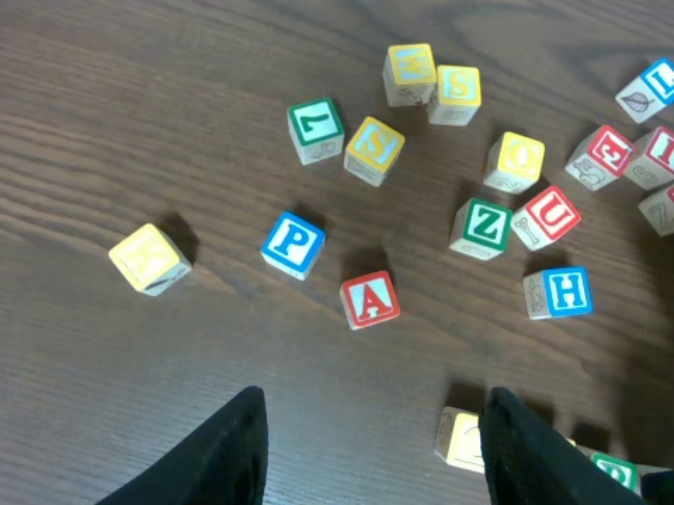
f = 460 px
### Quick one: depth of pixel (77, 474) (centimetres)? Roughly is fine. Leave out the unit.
28

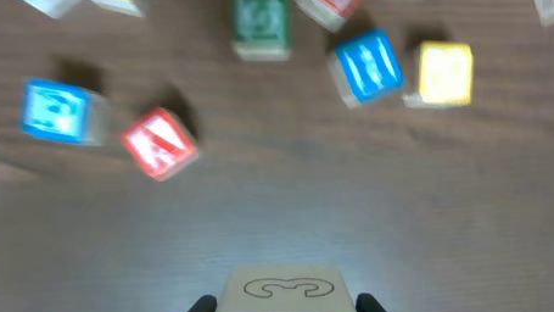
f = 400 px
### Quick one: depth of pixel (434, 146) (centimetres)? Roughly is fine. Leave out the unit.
26

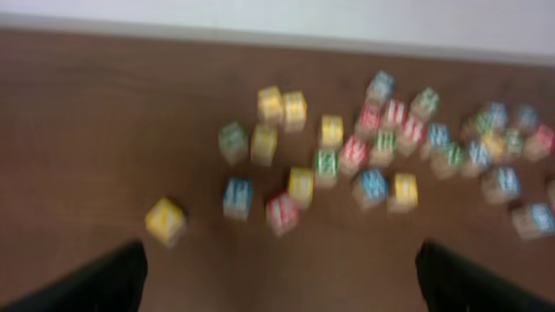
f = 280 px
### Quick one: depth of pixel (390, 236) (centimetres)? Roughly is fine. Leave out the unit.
37

